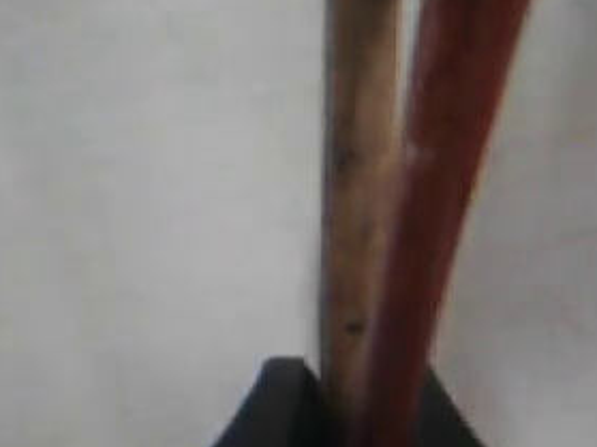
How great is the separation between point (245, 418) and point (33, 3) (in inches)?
2.16

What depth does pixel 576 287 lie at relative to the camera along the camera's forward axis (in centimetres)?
12.5

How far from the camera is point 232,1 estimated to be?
0.118 metres

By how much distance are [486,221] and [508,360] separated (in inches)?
0.76

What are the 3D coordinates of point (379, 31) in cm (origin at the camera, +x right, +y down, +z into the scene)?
(0.8, -1.9, 10.1)

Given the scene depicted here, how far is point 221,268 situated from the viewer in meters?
0.133

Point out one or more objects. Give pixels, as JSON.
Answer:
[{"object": "chopstick", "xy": [369, 24]}]

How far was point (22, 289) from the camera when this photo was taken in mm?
141

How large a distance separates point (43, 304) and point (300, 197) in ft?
0.128

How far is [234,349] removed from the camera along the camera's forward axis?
0.454ft

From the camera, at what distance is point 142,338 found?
0.140 meters

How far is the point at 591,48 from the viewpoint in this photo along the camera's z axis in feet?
0.371

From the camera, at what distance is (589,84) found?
11.5 centimetres

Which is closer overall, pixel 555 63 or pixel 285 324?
pixel 555 63

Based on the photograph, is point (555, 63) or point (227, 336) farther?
point (227, 336)

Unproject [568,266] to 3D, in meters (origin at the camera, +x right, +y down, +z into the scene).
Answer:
(0.032, 0.005, 0.124)

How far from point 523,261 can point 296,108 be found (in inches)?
1.28

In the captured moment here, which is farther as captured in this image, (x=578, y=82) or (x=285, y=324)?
(x=285, y=324)
